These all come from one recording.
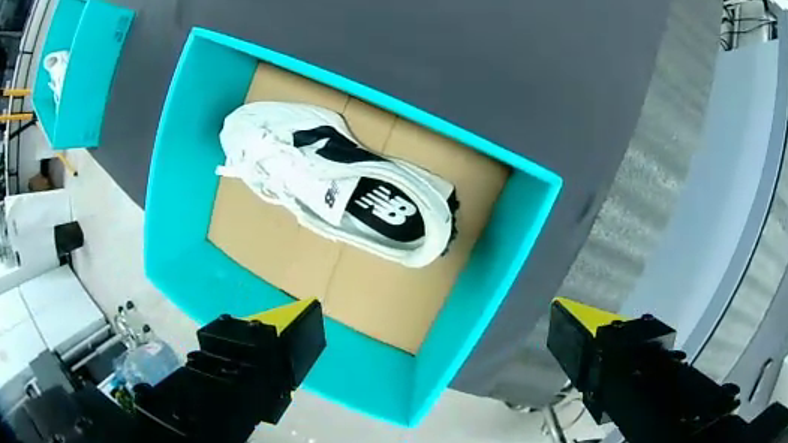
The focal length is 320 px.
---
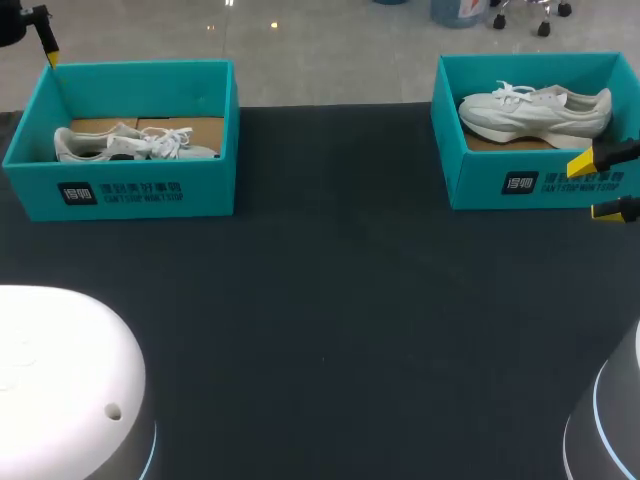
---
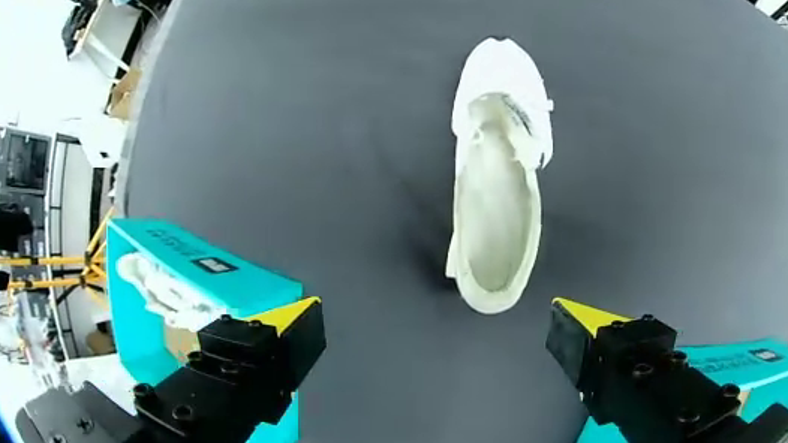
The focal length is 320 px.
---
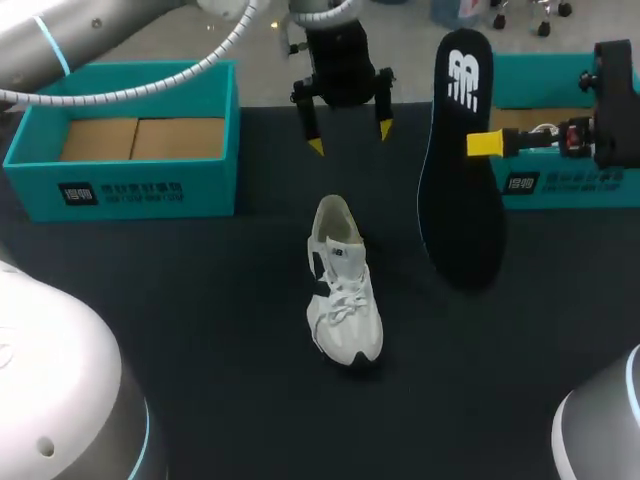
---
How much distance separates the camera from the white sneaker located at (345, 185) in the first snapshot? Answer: About 27 centimetres from the camera.
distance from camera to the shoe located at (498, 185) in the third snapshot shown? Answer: 27 centimetres or so.
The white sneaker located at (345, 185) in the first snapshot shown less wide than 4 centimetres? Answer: no
